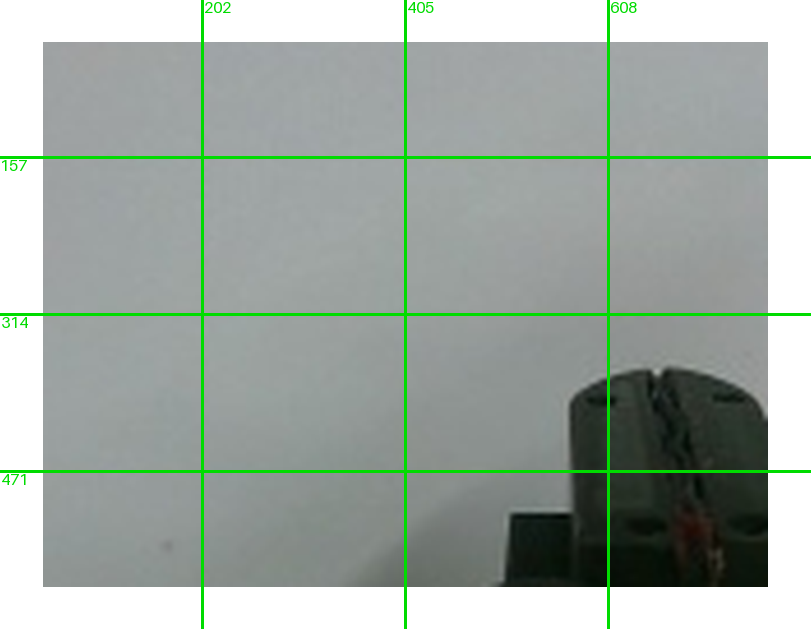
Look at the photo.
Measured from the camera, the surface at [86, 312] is 17.7 cm away.
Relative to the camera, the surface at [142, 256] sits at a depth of 18.2 cm.
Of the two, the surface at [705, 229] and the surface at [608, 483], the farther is the surface at [705, 229].
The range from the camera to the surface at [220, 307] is 17.4 cm.
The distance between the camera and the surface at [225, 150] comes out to 19.5 cm.
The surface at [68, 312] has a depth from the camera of 17.7 cm.
